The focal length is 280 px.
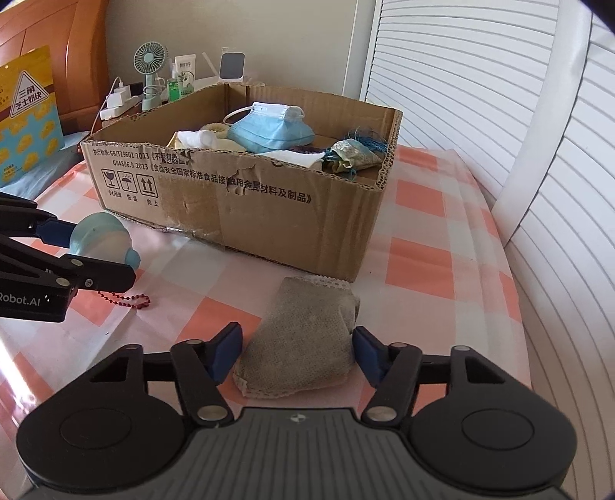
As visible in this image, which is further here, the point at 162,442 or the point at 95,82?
the point at 95,82

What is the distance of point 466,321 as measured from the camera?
0.176m

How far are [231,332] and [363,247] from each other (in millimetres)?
91

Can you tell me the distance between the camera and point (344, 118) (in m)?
0.340

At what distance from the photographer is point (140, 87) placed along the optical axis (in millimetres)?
694

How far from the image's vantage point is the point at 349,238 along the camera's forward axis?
6.41 inches

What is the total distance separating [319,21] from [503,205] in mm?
844

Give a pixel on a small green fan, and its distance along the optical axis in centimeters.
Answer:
[151,65], 58.6 centimeters

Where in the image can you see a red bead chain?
[123, 298]

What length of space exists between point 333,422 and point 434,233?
0.233 meters

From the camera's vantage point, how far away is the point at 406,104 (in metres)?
0.587

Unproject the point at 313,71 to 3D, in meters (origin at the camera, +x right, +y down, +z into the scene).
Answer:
(0.054, -0.658, 0.824)

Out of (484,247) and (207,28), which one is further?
(207,28)

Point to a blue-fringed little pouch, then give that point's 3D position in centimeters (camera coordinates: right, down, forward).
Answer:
[356, 154], at (5.7, -10.7, 26.3)

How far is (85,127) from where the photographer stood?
62.5 cm

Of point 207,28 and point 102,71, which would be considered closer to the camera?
point 102,71

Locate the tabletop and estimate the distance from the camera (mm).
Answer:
(423, 265), 213 mm

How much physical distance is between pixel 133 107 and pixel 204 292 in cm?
82.0

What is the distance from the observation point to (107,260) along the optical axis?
151mm

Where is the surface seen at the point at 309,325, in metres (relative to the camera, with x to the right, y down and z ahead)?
(0.005, 0.030, 0.135)

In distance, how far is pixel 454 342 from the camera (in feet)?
0.541
